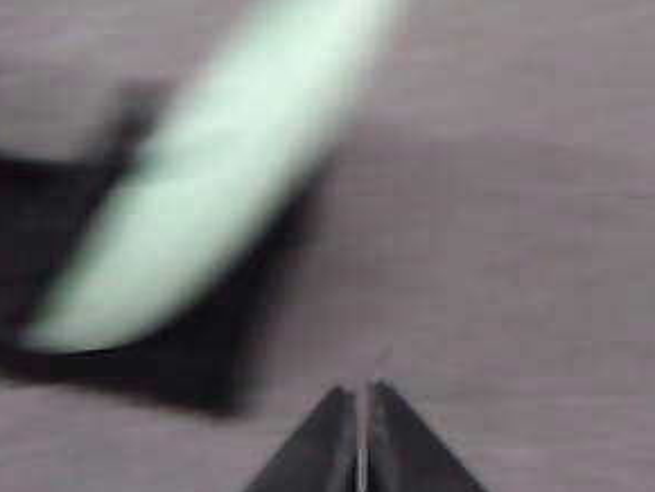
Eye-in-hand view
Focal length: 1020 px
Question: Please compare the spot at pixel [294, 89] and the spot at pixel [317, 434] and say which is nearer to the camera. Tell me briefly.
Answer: The spot at pixel [317, 434] is closer to the camera.

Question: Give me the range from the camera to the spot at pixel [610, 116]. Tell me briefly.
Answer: I'd estimate 571 mm.

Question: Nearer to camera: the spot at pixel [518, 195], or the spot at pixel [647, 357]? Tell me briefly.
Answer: The spot at pixel [647, 357], it seems.

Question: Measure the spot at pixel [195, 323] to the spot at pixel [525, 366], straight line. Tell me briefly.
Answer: I'd say 139 mm.

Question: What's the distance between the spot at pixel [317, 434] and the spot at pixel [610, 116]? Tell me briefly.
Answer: Around 497 mm, point to point.

